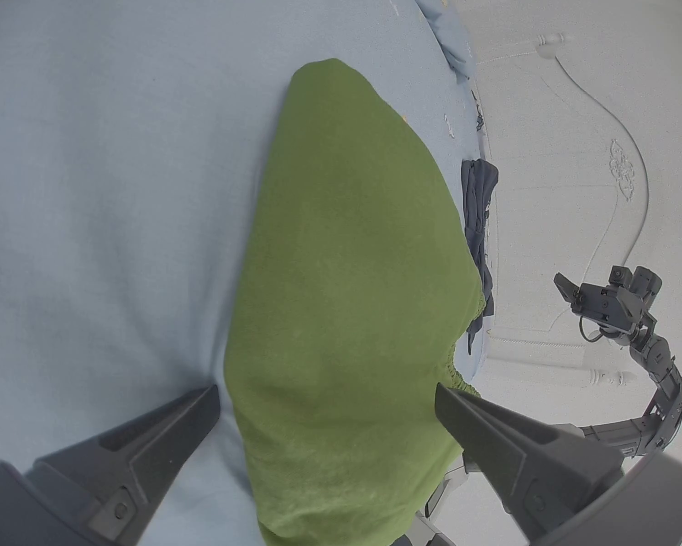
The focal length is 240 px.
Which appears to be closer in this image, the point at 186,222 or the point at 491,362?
the point at 186,222

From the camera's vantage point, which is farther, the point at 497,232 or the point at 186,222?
the point at 497,232

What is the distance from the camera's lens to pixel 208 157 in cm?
7.1

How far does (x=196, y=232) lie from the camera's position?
0.069m

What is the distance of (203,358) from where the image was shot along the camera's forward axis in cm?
7.2

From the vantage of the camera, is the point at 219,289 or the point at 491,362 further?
the point at 491,362

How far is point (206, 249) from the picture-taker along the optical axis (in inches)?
2.85

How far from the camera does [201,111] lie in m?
0.066

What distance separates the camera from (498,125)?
76.7cm

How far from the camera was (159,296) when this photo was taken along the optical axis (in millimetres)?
60

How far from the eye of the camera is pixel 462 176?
1.475 ft

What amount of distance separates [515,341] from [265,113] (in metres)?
0.933

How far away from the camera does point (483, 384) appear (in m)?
0.740

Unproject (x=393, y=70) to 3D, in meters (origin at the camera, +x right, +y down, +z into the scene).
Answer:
(0.057, -0.207, 0.195)

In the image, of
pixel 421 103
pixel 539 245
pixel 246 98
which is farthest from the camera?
pixel 539 245

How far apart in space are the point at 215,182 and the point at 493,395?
3.241 feet

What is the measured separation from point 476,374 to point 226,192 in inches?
36.66

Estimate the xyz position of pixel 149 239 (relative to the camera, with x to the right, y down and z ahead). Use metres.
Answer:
(-0.057, -0.010, 0.057)

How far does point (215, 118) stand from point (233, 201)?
33 mm

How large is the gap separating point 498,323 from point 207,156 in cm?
93.4

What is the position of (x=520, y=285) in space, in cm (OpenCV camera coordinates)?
(62.0, 4.1, 70.9)

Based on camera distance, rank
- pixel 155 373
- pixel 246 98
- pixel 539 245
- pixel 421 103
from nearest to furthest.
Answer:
1. pixel 155 373
2. pixel 246 98
3. pixel 421 103
4. pixel 539 245
